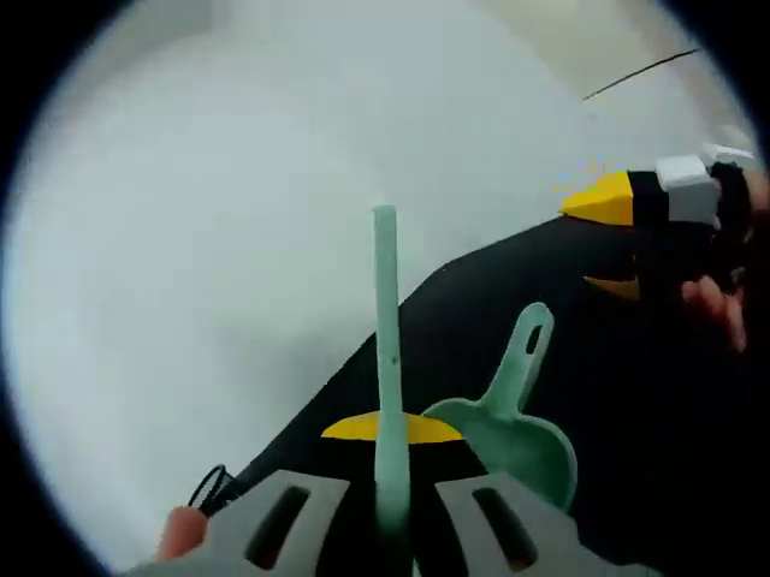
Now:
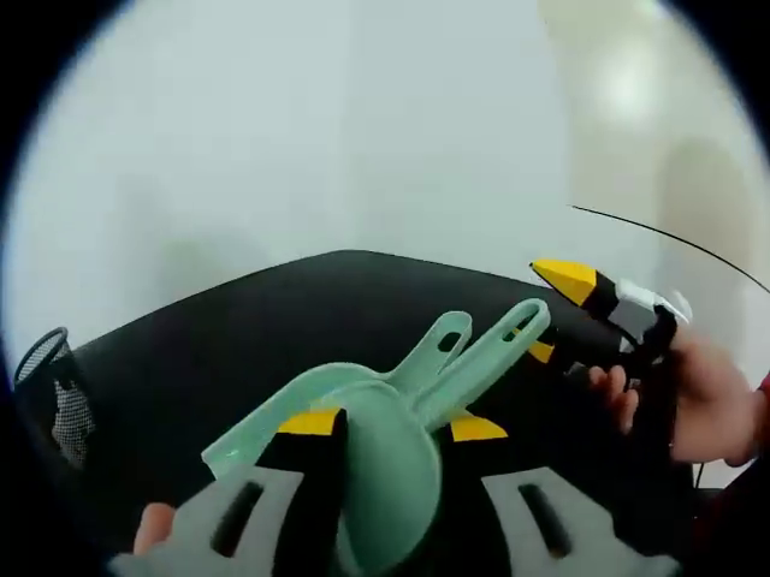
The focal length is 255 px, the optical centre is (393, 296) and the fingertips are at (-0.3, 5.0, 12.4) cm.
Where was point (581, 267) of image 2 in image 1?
[607, 181]
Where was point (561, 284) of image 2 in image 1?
[597, 214]
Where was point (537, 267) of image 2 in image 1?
[567, 210]
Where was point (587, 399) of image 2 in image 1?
[689, 322]
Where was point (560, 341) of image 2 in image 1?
[640, 271]
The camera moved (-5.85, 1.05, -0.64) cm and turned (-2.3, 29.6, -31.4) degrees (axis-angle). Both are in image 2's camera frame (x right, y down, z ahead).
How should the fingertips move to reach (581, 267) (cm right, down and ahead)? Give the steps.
Match in image 1: (607, 181)
Lens distortion: significant, but it mostly cancels in the depth
Without the rotation = (607, 181) rotated by (2.3, -29.6, 31.4) degrees = (467, 267)
Parallax in x = 467 − 581 = -114 px
Pixels from centre = 467 − 393 = 74 px
Depth = (focal length × move right − pixels from centre × move ahead) ÷ parallax = (255 × (-5.85) − 74 × (-0.64)) ÷ (-114) = (-1491.75 − (-47.36)) ÷ (-114) = -1444.39 ÷ (-114) = 12.7 cm
Right of the camera ≈ 11.8 cm
Down from the camera ≈ -1.8 cm
From the fingertips = (right, down, depth) − fingertips = (11.8, -1.8, 12.7) − (-0.3, 5.0, 12.4) = (12.1, -6.8, 0.3) cm
Between the fingers? no
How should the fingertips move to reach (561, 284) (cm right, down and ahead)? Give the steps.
Match in image 1: (597, 214)
Lens distortion: significant, but it mostly cancels in the depth
Without the rotation = (597, 214) rotated by (2.3, -29.6, 31.4) degrees = (450, 285)
Parallax in x = 450 − 561 = -111 px
Pixels from centre = 450 − 393 = 57 px
Depth = (focal length × move right − pixels from centre × move ahead) ÷ parallax = (255 × (-5.85) − 57 × (-0.64)) ÷ (-111) = (-1491.75 − (-36.48)) ÷ (-111) = -1455.27 ÷ (-111) = 13.1 cm
Right of the camera ≈ 10.2 cm
Down from the camera ≈ -0.8 cm
From the fingertips = (right, down, depth) − fingertips = (10.2, -0.8, 13.1) − (-0.3, 5.0, 12.4) = (10.5, -5.8, 0.7) cm
Between the fingers? no
